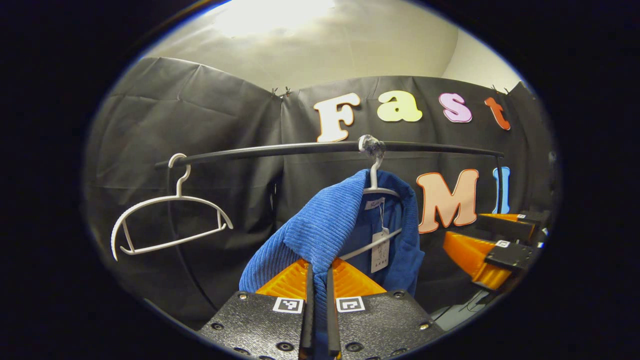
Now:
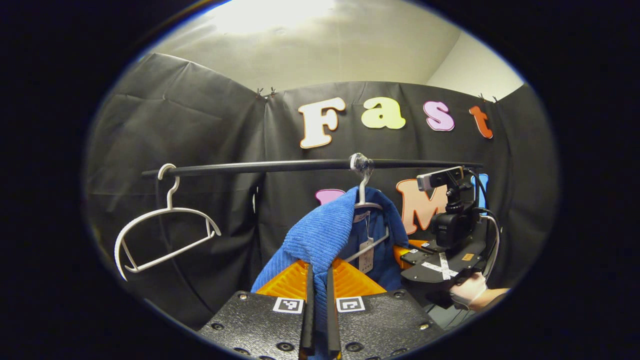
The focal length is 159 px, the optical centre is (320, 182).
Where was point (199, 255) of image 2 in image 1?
[211, 253]
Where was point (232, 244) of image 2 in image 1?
[247, 241]
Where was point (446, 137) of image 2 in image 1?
[465, 128]
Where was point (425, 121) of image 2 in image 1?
[442, 113]
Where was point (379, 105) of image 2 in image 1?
[394, 98]
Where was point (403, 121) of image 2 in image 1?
[419, 113]
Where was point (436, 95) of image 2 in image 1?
[450, 87]
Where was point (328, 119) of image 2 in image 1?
[343, 115]
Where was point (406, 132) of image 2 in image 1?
[424, 125]
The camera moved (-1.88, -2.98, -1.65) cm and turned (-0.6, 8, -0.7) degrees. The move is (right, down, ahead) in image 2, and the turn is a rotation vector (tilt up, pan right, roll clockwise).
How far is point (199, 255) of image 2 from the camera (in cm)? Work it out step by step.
Same point in image 1: (211, 253)
Lens distortion: too large to triangulate
Depth by eye ≈ 46.0 cm
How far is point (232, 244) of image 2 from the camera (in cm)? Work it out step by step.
Same point in image 1: (247, 241)
Lens distortion: too large to triangulate
Depth by eye ≈ 65.0 cm
